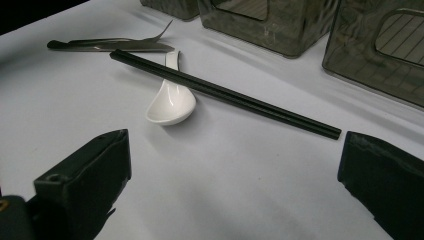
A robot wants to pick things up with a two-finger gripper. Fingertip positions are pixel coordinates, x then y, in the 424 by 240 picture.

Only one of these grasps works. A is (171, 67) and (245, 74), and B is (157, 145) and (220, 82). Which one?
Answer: B

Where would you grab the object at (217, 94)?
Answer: [[153, 147], [210, 79]]

